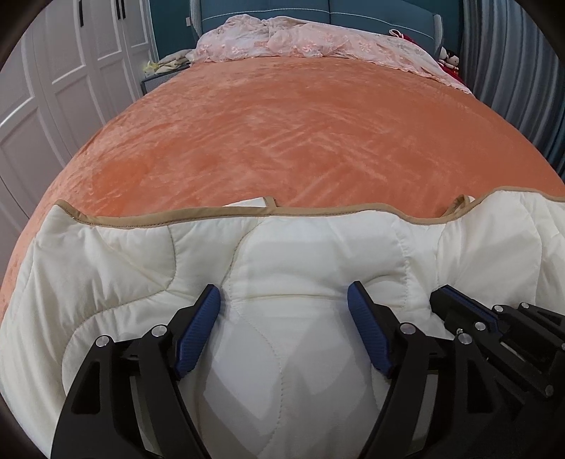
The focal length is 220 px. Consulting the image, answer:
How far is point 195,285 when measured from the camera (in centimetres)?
11.4

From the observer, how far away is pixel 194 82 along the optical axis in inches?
21.11

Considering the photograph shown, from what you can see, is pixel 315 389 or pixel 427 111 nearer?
pixel 315 389

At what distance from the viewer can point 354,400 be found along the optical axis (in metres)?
0.072

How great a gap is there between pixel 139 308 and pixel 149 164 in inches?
7.88

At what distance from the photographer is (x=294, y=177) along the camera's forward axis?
0.202 meters

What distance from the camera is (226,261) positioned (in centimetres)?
12.1

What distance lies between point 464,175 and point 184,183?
0.342m

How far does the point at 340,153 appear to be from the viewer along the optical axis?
0.226 m

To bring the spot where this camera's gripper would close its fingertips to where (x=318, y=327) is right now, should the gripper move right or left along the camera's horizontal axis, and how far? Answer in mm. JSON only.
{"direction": "right", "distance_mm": 19}

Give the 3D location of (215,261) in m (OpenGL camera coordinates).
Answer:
(-0.037, -0.017, -0.118)

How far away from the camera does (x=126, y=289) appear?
10.3 cm

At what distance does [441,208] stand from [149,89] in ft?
6.108

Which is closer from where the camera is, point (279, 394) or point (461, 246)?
point (279, 394)

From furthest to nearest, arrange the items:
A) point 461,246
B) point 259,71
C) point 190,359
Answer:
1. point 259,71
2. point 461,246
3. point 190,359

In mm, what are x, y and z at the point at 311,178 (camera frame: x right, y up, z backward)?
(28, 49, -200)

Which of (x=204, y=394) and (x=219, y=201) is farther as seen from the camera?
(x=219, y=201)

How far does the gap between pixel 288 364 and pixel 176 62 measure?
1742 mm

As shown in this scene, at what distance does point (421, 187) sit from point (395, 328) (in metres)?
0.177

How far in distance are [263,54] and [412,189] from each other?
1100 mm

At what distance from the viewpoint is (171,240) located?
108 millimetres

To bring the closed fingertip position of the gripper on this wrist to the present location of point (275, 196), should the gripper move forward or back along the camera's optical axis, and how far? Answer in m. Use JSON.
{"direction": "forward", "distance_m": 0.055}

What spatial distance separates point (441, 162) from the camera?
222 mm

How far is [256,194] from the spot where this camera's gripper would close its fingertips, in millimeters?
90

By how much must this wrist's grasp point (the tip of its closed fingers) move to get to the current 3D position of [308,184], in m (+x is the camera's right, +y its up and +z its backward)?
(0.024, 0.076, -0.065)

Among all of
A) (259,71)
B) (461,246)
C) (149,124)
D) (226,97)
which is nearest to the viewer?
(461,246)

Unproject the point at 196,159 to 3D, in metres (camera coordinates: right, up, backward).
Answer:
(-0.098, 0.082, -0.228)
